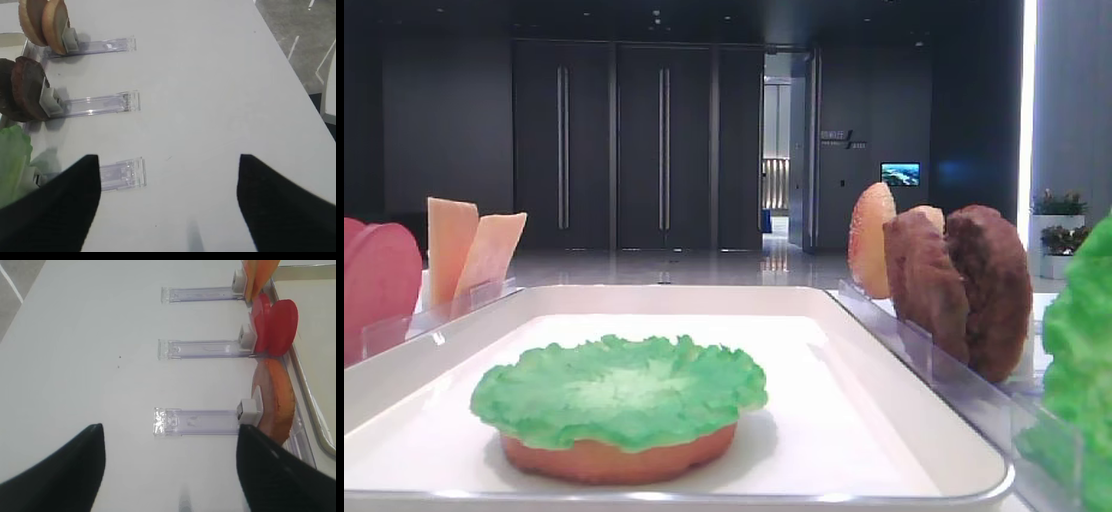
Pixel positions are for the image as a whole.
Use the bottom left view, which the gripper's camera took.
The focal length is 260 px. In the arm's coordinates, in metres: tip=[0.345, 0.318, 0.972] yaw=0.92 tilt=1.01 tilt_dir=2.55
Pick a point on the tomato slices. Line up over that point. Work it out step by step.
Tomato slices: at (275, 325)
Where the gripper would land: (187, 508)
Error right in the picture ≈ 0.130 m
Error up in the picture ≈ 0.204 m
Picture right, in the arm's axes = (cos(yaw), sin(yaw)) = (cos(0.92), sin(0.92)) = (0.606, 0.796)
Picture up, in the arm's axes = (-sin(yaw), cos(yaw)) = (-0.796, 0.606)
Move = error right × picture right + error up × picture up = 0.130 × (0.606, 0.796) + 0.204 × (-0.796, 0.606) = (-0.084, 0.227) m
New position = tip + move = (0.345, 0.318) + (-0.084, 0.227) = (0.261, 0.545) m
Length of the move = √((-0.084)² + 0.227²) = 0.242 m
Lined up already (within 0.02 m)? 0.242 ≥ 0.02, so no
